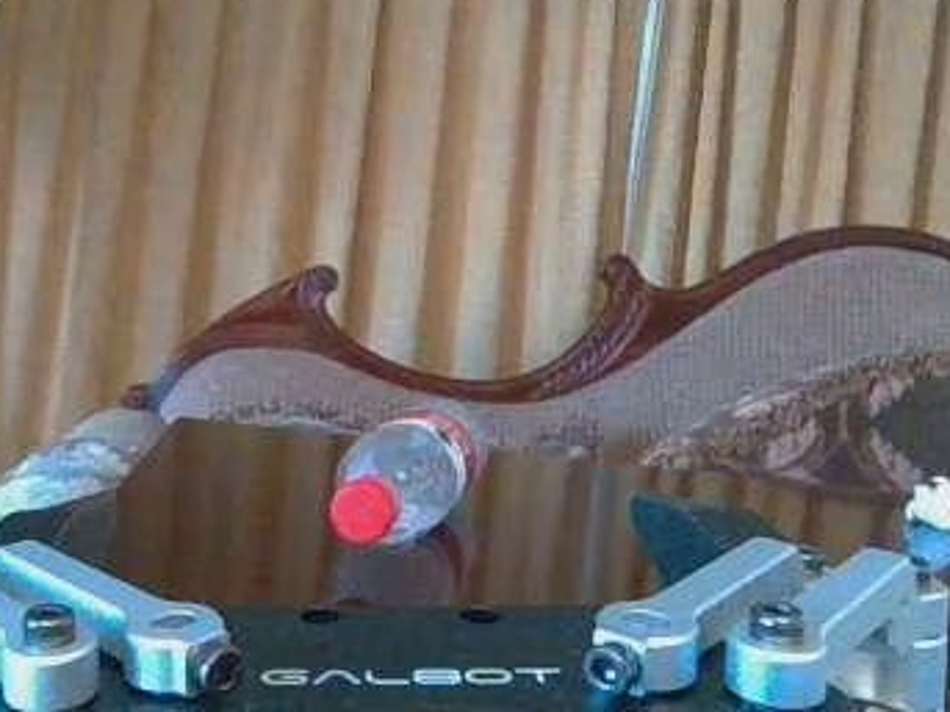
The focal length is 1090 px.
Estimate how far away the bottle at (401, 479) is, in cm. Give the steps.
True size ≈ 6.4 cm
Edges: (375, 427), (427, 531)
Size in the image = sqrt((427 - 375)^2 + (531 - 427)^2) = 116 px
Depth = focal length * true size / size in the image = 1090 * 6.4 / 116 = 60.1 cm
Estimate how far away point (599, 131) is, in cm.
253.8
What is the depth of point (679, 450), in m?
1.818
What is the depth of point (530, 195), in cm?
257.1
